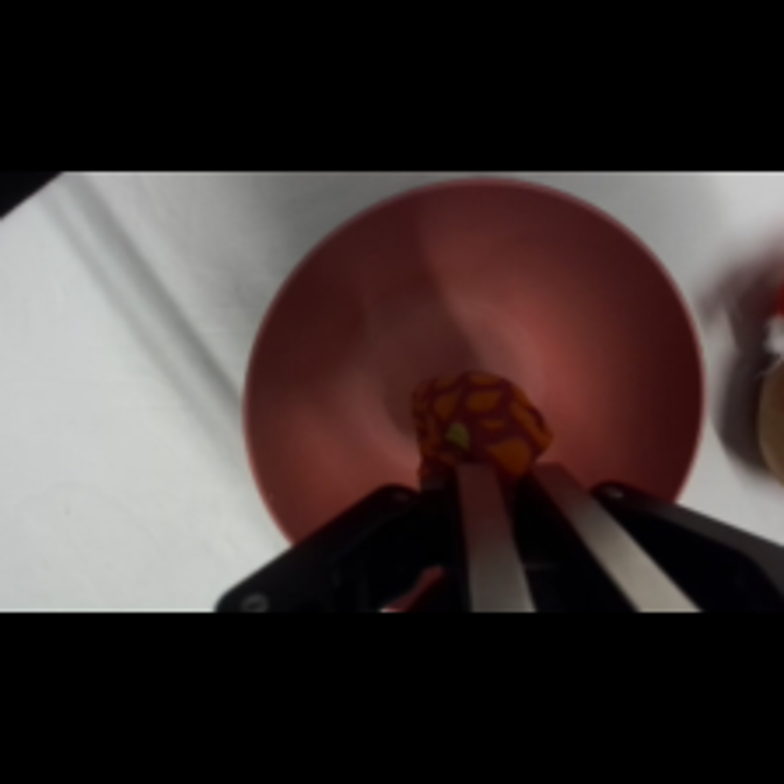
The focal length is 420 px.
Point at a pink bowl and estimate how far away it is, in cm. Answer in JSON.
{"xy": [540, 288], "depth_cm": 19.3}
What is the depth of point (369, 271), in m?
0.18
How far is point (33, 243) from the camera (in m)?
0.20
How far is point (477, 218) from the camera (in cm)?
16.1
